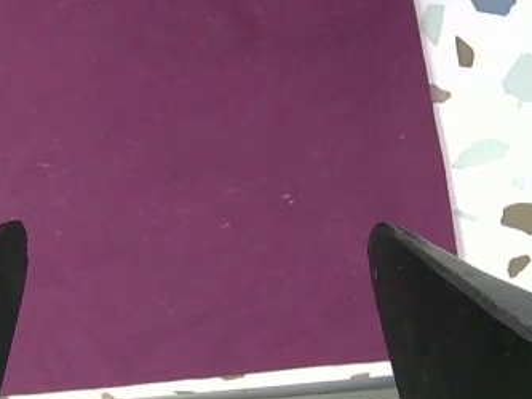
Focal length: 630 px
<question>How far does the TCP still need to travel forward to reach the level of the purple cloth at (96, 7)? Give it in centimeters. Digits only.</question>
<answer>10.2</answer>
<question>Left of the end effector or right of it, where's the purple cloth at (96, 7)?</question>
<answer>left</answer>
